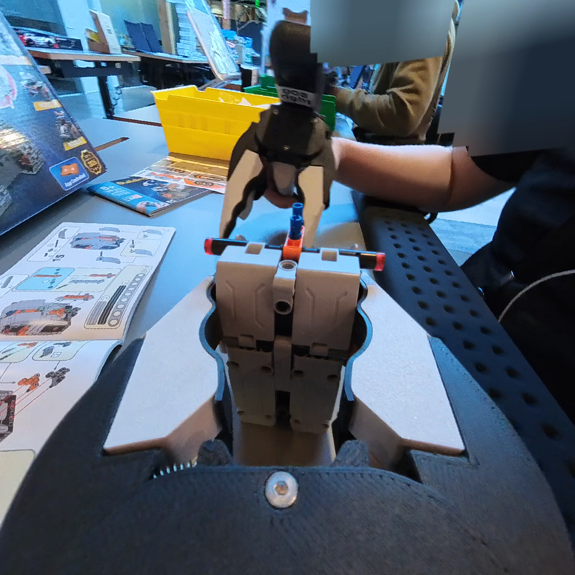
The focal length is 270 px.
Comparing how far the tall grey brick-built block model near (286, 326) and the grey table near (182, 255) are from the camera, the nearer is the tall grey brick-built block model.
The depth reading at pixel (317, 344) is 11.7 cm.
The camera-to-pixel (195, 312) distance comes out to 10.3 cm.
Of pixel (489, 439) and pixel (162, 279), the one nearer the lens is pixel (489, 439).
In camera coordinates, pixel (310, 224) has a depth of 27.6 cm.
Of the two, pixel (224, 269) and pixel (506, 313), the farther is pixel (506, 313).
